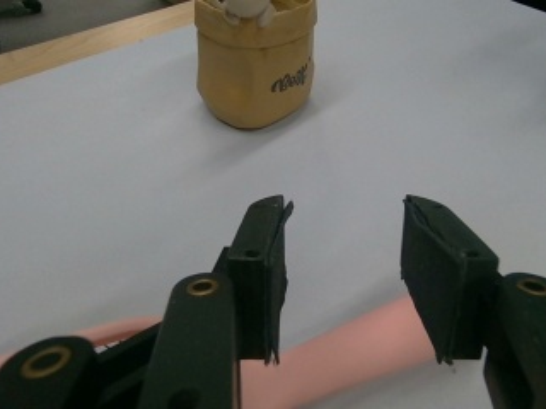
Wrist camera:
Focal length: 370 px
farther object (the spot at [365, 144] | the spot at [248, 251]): spot at [365, 144]
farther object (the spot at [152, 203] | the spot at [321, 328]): spot at [152, 203]
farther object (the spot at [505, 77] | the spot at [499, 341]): spot at [505, 77]
